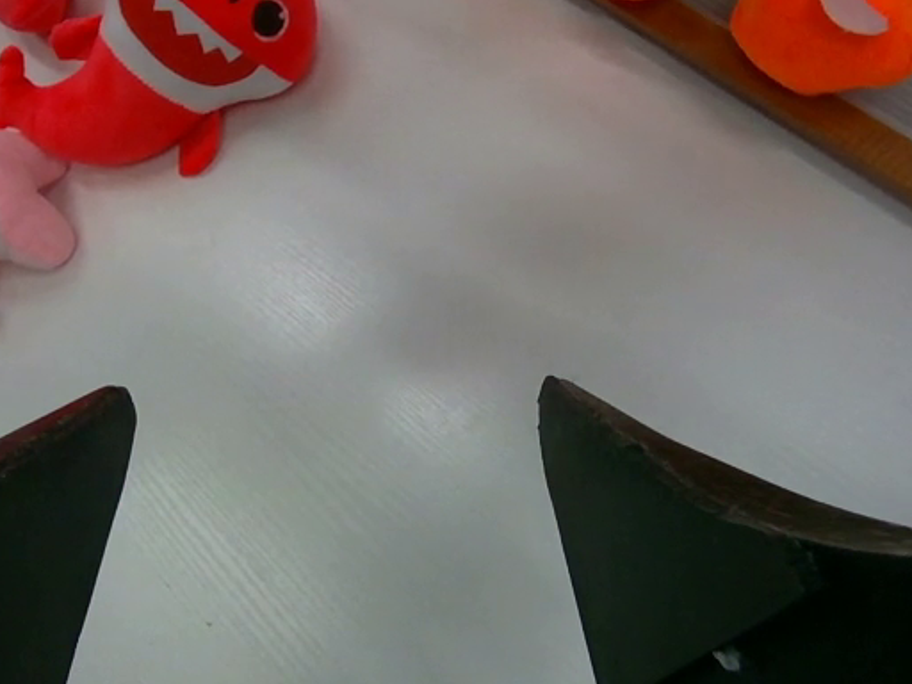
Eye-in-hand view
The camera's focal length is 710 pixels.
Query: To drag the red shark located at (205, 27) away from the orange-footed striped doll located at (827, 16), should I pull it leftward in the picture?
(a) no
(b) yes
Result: (b) yes
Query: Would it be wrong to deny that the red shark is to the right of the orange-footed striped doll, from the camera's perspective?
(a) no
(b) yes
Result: (a) no
